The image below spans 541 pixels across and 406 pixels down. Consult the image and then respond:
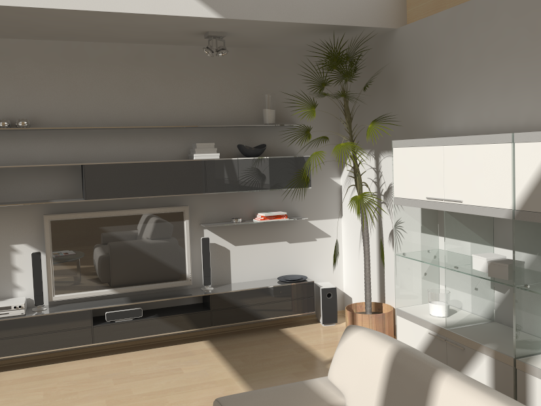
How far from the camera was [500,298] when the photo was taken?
152 inches

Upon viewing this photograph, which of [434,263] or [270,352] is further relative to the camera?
[270,352]

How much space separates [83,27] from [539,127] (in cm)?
333

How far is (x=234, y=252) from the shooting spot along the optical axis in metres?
5.58

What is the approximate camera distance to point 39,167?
4.93m

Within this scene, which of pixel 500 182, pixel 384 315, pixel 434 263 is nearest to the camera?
pixel 500 182

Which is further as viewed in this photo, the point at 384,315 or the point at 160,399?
the point at 384,315

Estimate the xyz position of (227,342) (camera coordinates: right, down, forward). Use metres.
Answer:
(-0.39, 1.26, 5.29)

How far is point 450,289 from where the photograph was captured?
378 cm

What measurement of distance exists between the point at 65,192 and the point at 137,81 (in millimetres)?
1153

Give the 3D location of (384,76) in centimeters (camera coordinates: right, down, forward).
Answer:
(100, -111, 502)

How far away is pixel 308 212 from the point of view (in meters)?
5.83

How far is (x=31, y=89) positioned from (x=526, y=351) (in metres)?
4.20

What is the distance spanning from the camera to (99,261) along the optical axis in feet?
16.6

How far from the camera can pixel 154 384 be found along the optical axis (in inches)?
172

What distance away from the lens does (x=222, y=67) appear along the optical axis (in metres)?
5.42

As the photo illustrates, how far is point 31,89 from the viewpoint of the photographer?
16.0 ft

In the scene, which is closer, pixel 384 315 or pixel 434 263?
pixel 434 263

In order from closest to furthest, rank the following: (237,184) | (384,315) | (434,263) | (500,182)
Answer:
(500,182) → (434,263) → (384,315) → (237,184)

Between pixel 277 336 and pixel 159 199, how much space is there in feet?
5.45

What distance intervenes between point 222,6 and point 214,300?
8.27ft

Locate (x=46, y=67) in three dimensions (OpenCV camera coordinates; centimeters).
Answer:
(-188, -114, 490)

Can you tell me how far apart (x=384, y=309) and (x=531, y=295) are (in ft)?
6.81
